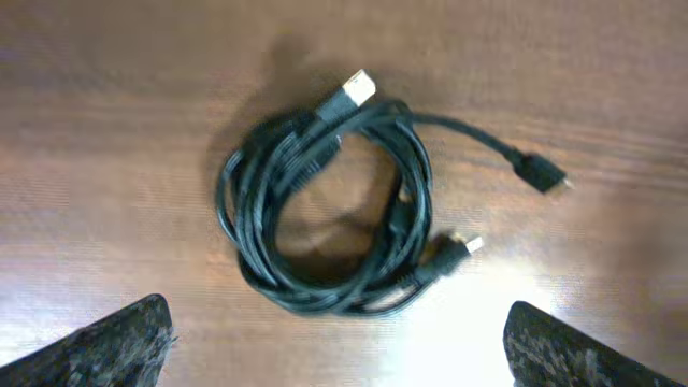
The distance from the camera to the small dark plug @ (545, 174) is 217 mm.
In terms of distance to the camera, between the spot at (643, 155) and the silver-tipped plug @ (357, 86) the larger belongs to the spot at (643, 155).
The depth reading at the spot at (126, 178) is 195 mm.
